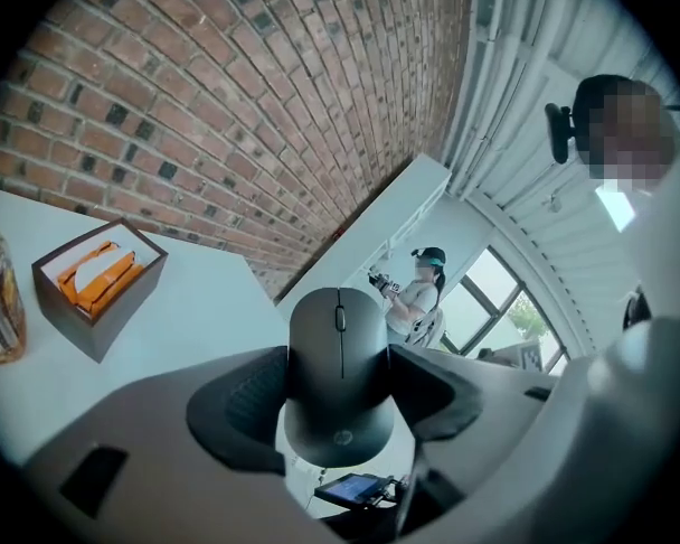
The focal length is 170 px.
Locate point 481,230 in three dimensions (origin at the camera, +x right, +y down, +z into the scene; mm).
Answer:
(1935, -557, 1871)

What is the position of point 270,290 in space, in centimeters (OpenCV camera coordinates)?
(-47.5, 12.8, 109.9)

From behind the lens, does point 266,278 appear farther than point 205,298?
Yes

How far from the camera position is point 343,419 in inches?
3.38

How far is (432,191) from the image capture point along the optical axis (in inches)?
37.28

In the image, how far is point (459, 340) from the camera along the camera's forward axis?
2152 mm

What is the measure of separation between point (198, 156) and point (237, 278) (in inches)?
14.83

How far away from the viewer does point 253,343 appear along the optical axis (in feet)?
1.222

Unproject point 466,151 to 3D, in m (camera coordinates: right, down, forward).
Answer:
(1.247, -1.165, 1.193)

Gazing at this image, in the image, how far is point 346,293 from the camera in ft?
0.369

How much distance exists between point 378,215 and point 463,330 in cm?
231.1

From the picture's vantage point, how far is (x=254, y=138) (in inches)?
14.32

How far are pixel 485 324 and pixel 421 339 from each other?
168.5 centimetres

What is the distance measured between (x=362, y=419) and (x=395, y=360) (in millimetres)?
43

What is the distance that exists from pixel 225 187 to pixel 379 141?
754 millimetres

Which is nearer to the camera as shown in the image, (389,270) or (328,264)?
(328,264)

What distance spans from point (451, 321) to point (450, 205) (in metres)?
1.673

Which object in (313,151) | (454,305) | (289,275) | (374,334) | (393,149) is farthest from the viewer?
(454,305)

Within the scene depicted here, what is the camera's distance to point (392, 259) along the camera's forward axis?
217.3cm

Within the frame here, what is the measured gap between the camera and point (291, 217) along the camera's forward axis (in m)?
0.737

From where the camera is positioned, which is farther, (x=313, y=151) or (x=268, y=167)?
(x=313, y=151)

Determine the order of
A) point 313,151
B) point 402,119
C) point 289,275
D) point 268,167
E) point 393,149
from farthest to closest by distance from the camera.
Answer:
1. point 289,275
2. point 393,149
3. point 402,119
4. point 313,151
5. point 268,167

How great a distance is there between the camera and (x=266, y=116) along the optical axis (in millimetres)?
336
